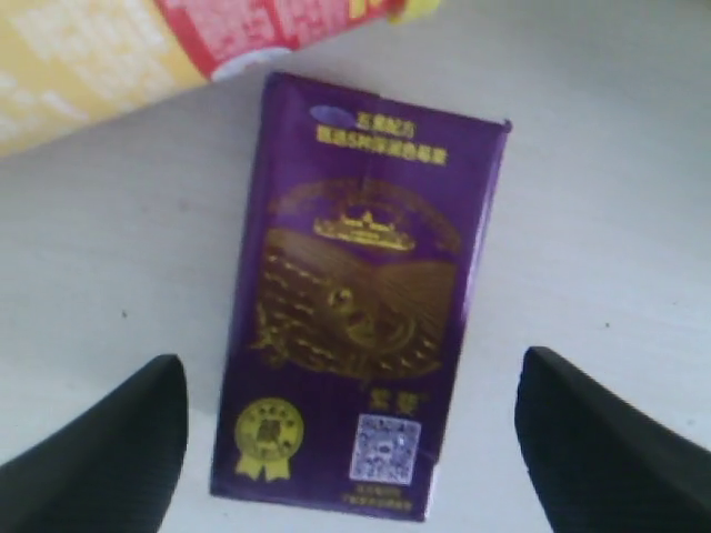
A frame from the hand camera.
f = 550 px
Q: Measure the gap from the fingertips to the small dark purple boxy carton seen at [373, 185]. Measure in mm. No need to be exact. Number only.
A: 45
